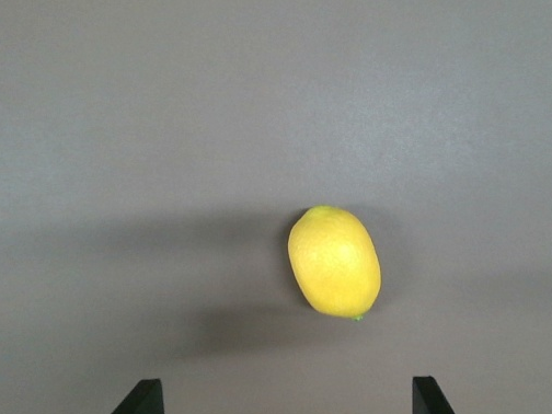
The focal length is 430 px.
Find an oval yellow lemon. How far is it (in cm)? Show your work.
Pixel: (334, 261)
Edges: (315, 206), (353, 319)
Size in the image = sqrt((353 - 315)^2 + (319 - 206)^2) = 119 px
Physical size ≈ 8.4 cm
Distance = focal length * physical size / size in the image = 430 * 8.4 / 119 = 30.4 cm
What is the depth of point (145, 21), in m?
0.312
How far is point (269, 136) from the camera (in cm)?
32.4
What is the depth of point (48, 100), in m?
0.319
